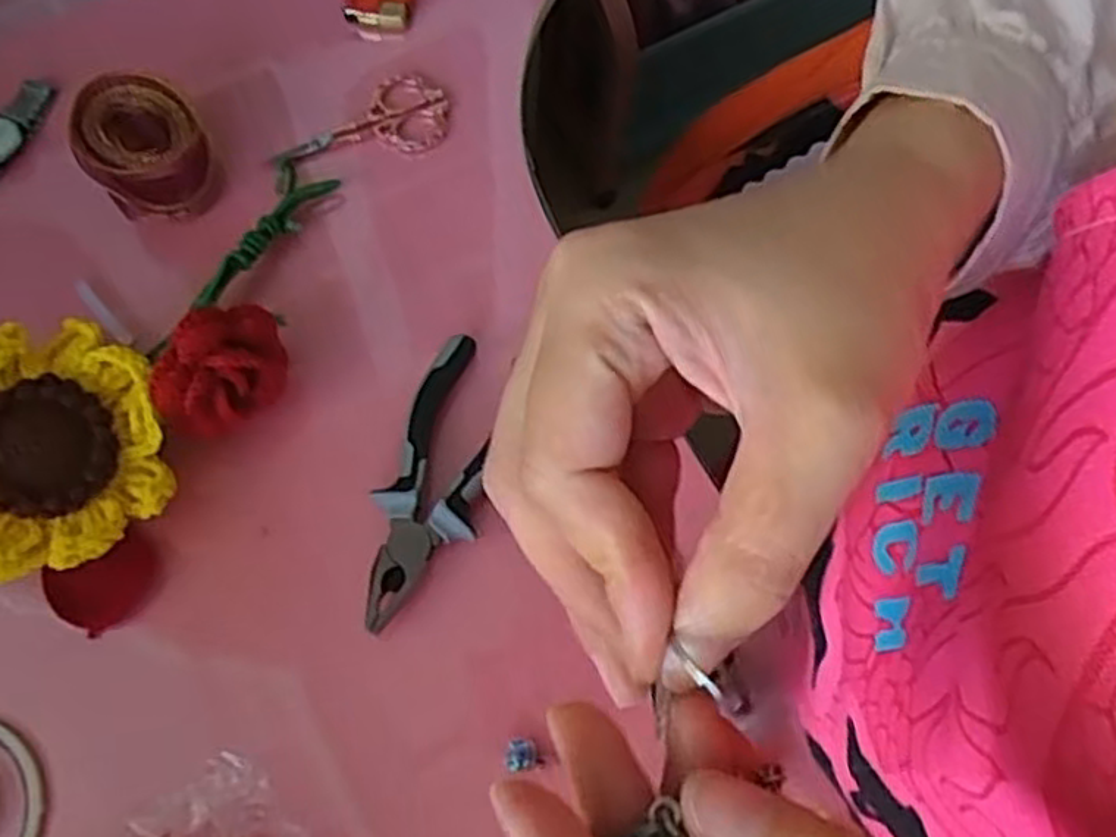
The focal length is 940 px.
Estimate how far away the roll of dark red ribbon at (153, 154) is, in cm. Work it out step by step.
Opposite edges: (68, 143), (212, 144)
True size ≈ 7.8 cm
Size in the image = √((212 − 68)² + (144 − 143)²) = 144 px
Distance = focal length × true size ÷ size in the image = 940 × 7.8 ÷ 144 = 50.9 cm
